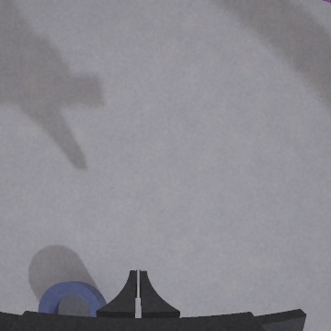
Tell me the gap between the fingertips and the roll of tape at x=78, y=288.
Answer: 62 mm.
